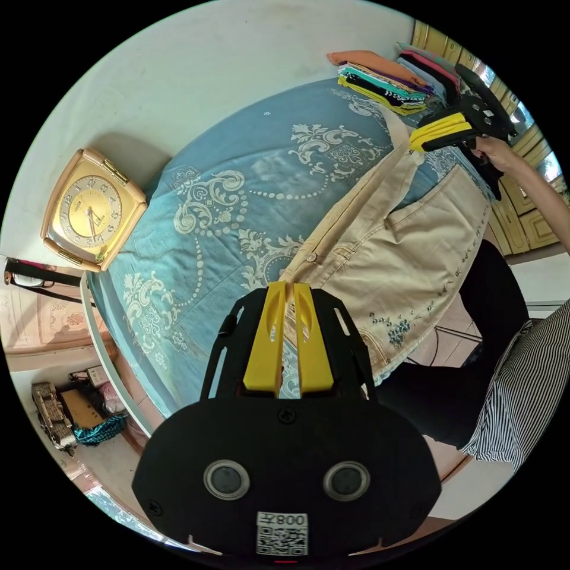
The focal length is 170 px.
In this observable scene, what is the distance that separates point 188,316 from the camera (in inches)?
19.99

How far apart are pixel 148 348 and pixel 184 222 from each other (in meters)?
0.527

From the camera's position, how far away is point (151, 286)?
1.734 feet

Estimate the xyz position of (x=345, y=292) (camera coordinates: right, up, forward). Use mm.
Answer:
(163, -3, 450)

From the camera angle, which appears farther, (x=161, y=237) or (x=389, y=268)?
(x=161, y=237)

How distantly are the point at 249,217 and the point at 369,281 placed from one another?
1.386 feet

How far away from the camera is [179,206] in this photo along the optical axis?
1.737 feet

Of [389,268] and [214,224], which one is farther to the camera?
[214,224]

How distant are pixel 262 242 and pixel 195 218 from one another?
0.284 metres

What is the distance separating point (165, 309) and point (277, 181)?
610 millimetres

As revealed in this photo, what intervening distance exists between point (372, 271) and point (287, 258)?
0.253 metres

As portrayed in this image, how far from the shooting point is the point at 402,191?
18.07 inches

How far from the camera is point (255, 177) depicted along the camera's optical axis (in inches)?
20.01

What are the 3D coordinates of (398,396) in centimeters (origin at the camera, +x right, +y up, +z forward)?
(35.2, -33.5, 39.6)

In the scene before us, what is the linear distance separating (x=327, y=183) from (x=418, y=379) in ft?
2.355

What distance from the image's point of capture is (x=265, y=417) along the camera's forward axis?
0.047 m

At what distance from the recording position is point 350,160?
0.483 meters

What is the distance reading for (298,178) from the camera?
497 millimetres

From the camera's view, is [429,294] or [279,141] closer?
[429,294]

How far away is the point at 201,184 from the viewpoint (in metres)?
0.525

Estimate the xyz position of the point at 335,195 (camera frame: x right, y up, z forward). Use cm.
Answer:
(15.9, 31.8, 48.5)
